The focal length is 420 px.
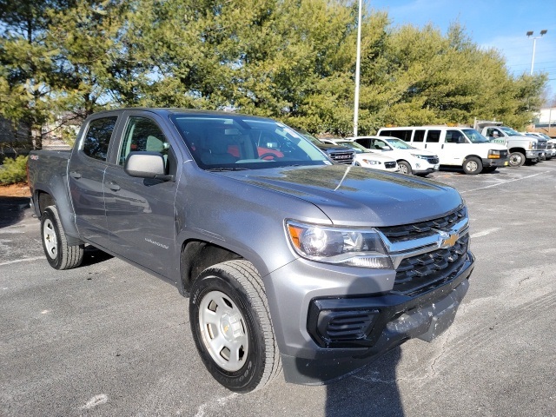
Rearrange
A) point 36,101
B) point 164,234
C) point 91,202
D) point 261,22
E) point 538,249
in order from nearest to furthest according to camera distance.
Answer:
point 164,234
point 91,202
point 538,249
point 36,101
point 261,22

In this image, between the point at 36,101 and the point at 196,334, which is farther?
the point at 36,101

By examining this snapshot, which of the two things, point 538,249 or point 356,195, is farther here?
point 538,249

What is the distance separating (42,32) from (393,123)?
20.9 m

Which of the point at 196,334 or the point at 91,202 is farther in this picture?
the point at 91,202

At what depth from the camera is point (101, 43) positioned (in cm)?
977

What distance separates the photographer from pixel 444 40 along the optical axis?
2881cm

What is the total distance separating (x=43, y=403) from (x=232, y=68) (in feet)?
38.1

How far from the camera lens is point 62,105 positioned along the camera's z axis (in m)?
9.66

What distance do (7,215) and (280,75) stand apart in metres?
9.74

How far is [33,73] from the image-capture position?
32.0 ft

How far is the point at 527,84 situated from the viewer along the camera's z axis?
1496 inches

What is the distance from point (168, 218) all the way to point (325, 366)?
1.52 metres

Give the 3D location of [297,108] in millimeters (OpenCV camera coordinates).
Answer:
(831, -4263, 17953)

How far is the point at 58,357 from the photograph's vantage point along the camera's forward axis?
300cm

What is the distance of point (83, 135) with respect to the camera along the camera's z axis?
4.42 m

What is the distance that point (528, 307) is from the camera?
394cm

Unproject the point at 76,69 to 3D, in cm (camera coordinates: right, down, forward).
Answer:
(-486, -335, 1022)

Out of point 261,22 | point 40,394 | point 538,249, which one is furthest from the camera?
point 261,22

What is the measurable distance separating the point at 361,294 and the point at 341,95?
2046cm

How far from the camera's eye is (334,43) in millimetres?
20375

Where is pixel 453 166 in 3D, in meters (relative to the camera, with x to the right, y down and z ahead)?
(7.93, -1.90, 19.05)

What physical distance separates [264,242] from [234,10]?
38.5 ft
